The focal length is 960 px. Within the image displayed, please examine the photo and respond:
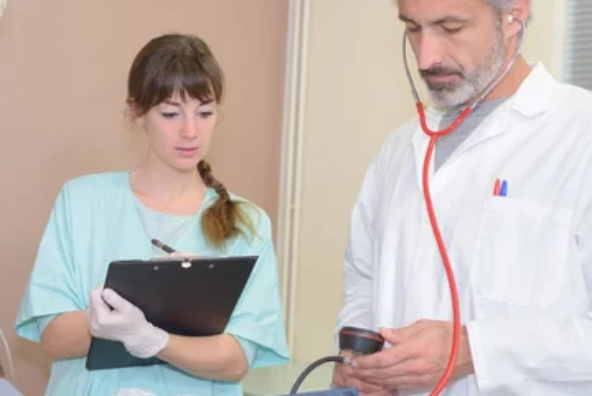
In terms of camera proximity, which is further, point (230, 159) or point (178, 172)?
point (230, 159)

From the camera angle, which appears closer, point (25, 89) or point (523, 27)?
point (523, 27)

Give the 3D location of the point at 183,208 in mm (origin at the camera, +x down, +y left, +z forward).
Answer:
(23, 236, 2013)

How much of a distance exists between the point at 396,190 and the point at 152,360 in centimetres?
58

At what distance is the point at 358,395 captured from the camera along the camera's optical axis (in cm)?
153

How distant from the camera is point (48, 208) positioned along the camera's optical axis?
2509 mm

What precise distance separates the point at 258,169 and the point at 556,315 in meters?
1.92

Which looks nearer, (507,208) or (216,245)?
(507,208)

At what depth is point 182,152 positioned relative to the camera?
1932 mm

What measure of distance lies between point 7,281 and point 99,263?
56cm

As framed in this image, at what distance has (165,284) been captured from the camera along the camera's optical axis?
63.7 inches

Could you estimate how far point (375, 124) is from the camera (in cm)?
327

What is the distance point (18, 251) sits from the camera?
7.96ft

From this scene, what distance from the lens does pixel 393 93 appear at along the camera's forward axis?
127 inches

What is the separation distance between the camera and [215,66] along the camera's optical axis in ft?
6.44

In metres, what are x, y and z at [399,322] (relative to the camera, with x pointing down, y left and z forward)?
(0.21, -0.18, 1.67)

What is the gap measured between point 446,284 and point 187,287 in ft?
1.43

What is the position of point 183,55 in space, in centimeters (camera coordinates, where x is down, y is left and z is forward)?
(-29, 22, 192)

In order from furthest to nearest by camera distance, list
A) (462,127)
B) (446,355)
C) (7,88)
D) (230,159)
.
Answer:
(230,159)
(7,88)
(462,127)
(446,355)

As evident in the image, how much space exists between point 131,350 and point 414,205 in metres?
0.56

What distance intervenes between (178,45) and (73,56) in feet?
2.41

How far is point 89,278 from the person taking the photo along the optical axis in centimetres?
193

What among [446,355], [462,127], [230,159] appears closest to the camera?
[446,355]
